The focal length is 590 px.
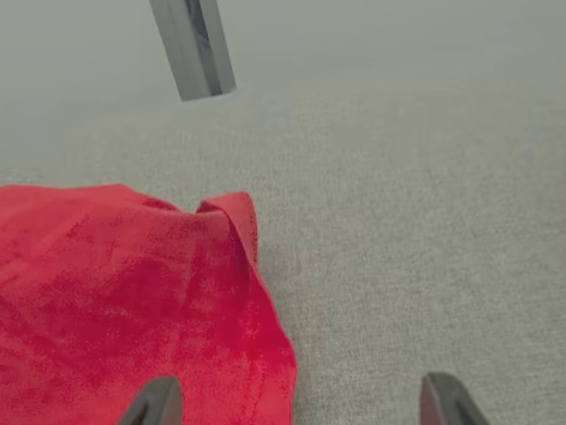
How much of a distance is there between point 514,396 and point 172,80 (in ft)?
2.061

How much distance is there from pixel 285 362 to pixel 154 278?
4.9 centimetres

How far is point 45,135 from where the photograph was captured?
417 mm

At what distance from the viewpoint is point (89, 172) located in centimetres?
34.7

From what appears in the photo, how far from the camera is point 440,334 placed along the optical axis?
0.204m

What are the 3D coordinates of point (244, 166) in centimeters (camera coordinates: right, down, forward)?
(-2.1, -2.3, 32.6)

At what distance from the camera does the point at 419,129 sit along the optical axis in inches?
13.08

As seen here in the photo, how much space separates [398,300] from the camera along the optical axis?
0.221 meters

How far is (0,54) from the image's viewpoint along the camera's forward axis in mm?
711

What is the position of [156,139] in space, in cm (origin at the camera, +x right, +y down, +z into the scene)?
(-7.7, -4.3, 37.9)

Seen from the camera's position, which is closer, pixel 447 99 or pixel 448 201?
pixel 448 201

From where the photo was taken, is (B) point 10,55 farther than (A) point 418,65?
Yes

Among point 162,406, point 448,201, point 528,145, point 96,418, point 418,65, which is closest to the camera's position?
point 162,406

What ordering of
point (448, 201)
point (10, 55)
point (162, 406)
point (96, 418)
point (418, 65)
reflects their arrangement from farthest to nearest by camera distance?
point (10, 55)
point (418, 65)
point (448, 201)
point (96, 418)
point (162, 406)

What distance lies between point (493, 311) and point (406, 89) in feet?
0.673

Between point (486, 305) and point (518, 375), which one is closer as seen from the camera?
point (518, 375)

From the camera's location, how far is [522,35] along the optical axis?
2.357 ft

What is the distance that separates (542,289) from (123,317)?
0.485 ft

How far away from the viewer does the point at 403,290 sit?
0.737 feet

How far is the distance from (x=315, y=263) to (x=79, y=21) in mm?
554

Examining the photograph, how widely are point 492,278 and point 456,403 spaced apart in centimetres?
14.3

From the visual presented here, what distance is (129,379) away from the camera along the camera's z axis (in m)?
0.174

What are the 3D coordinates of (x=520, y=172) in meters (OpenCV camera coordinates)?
(0.109, -0.018, 0.280)
